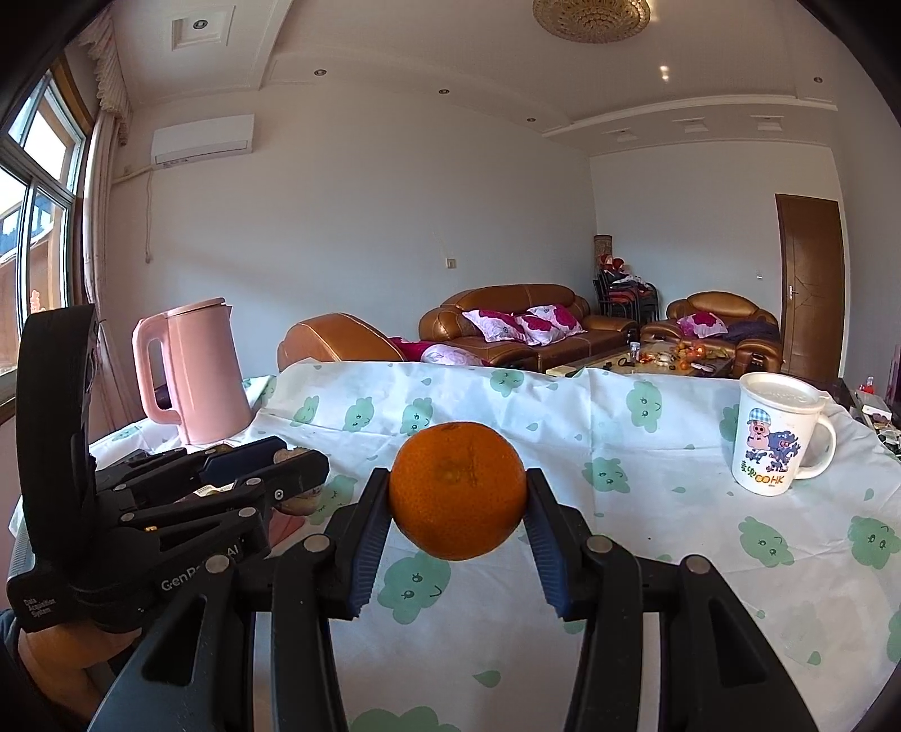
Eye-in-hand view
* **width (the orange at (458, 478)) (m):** 0.044
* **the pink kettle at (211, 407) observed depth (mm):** 434
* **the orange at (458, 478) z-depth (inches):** 4.0
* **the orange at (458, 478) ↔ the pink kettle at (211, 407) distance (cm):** 50.0
